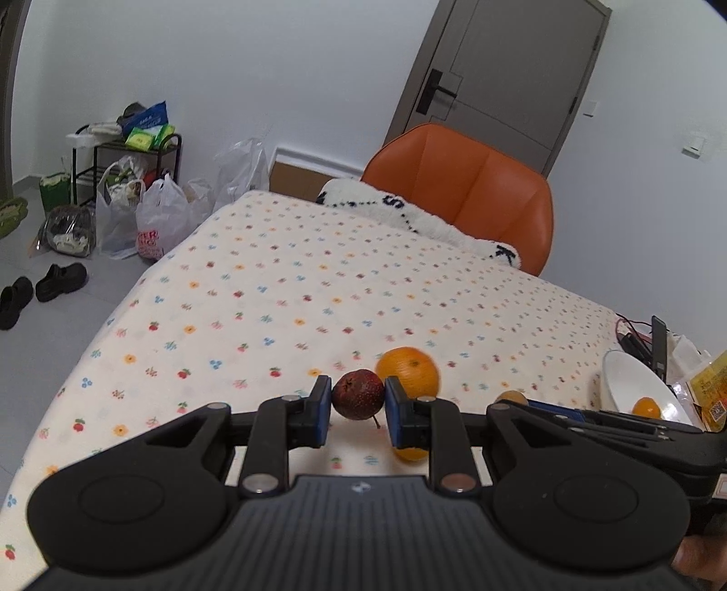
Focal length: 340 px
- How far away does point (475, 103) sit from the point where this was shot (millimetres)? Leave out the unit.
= 1355
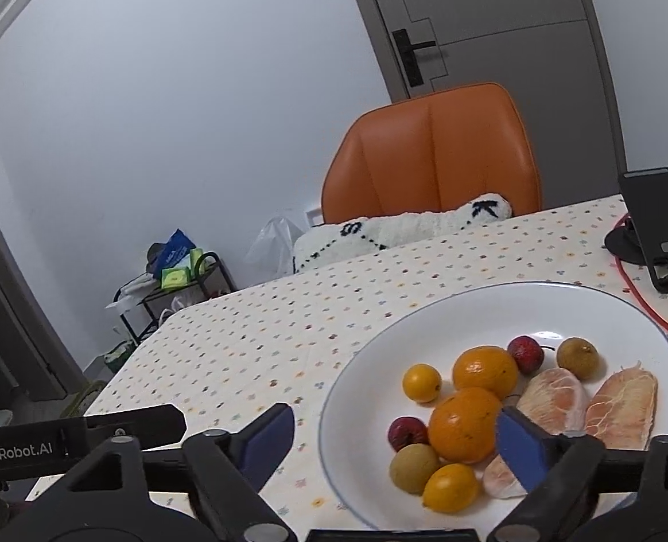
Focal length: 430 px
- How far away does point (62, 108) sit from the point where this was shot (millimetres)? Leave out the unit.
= 1851
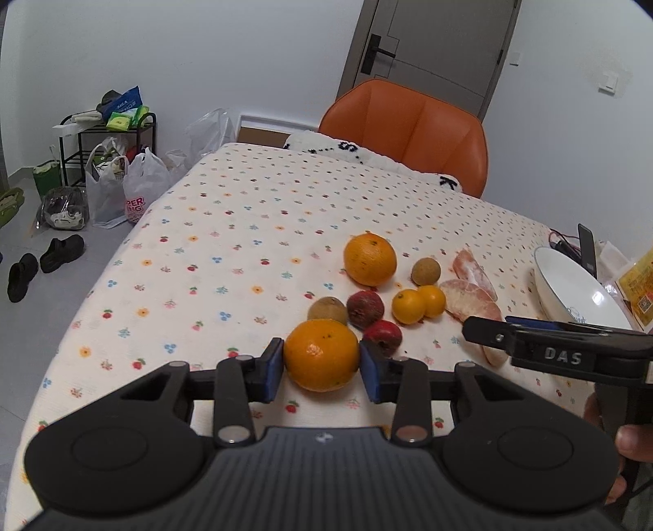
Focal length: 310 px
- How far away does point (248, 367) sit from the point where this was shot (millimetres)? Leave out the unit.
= 105
